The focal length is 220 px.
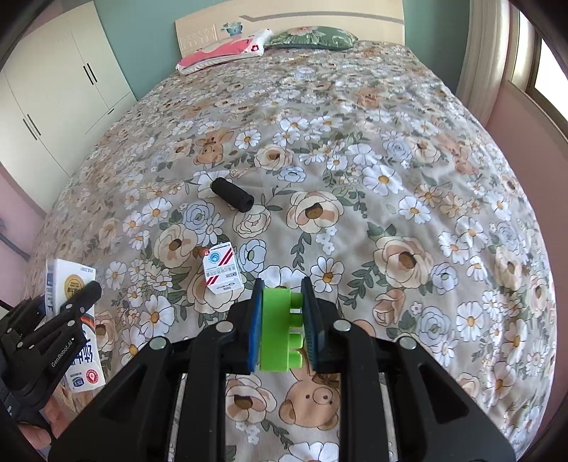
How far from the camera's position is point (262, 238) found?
0.333 meters

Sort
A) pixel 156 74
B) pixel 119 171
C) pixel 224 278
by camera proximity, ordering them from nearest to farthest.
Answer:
pixel 224 278 < pixel 119 171 < pixel 156 74

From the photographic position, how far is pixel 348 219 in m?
0.331

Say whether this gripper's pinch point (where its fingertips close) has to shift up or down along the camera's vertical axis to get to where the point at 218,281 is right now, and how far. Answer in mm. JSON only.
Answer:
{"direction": "down", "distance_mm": 25}

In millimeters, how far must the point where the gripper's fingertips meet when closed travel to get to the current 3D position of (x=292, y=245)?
194

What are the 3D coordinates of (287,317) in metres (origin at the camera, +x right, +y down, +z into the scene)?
(0.003, 0.042, 0.102)

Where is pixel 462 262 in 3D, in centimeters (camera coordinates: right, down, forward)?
(28.2, 4.5, 25.0)

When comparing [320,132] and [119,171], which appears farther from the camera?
[119,171]

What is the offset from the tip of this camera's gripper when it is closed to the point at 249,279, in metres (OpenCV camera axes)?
(-0.048, 0.031, 0.181)

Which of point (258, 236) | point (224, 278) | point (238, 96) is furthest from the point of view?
point (238, 96)

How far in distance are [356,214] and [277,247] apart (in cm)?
13.6

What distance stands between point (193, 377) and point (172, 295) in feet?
0.987

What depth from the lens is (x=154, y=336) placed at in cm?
27.3

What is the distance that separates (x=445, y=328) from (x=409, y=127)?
18.62 inches

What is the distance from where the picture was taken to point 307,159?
0.410 metres

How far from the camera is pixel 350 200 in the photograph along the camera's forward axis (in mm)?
346

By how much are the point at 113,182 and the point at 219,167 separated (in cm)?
40.9

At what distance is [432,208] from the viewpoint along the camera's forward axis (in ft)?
1.034

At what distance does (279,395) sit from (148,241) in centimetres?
34.8

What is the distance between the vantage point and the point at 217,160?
45.9 centimetres

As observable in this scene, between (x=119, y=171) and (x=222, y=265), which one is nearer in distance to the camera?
(x=222, y=265)

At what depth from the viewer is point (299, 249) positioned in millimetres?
318

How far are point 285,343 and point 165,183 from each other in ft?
1.548

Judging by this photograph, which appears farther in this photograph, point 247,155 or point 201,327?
point 247,155

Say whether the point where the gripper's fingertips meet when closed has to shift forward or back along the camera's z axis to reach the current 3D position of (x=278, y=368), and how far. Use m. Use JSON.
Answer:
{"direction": "back", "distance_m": 0.036}

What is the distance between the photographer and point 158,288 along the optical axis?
0.312m

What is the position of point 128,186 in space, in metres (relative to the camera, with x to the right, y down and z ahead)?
(-0.415, -0.125, 0.477)
